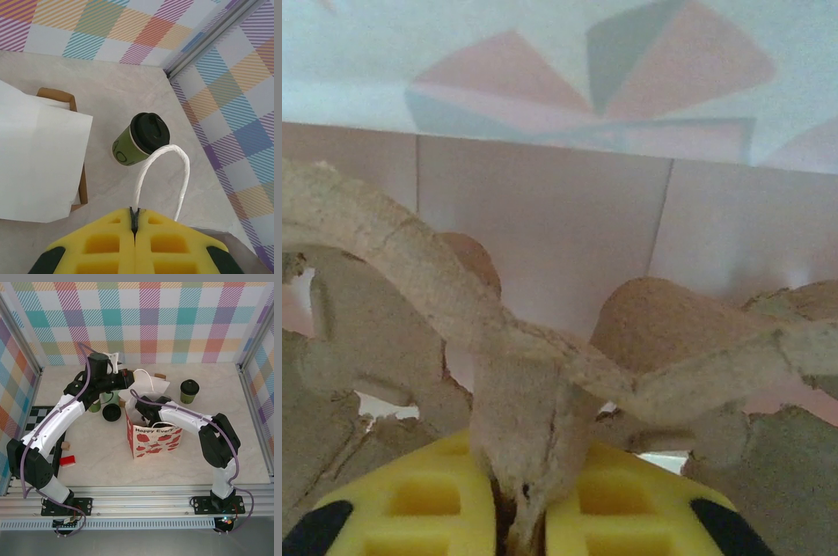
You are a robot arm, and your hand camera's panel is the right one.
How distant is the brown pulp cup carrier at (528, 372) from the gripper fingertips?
1.4 inches.
